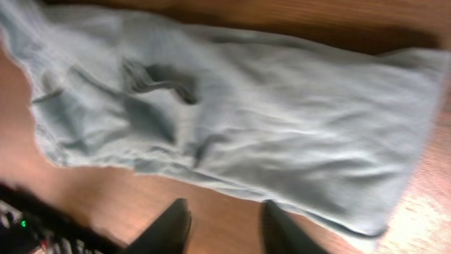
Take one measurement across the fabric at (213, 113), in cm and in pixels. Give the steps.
Actual size ≈ 14.4 cm
Edges: (204, 186), (224, 28)
Size in the image = √((224 - 204)² + (186 - 28)²) = 159 px
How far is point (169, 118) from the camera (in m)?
0.212
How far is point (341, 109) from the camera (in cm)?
14.7
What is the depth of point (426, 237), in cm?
18.2
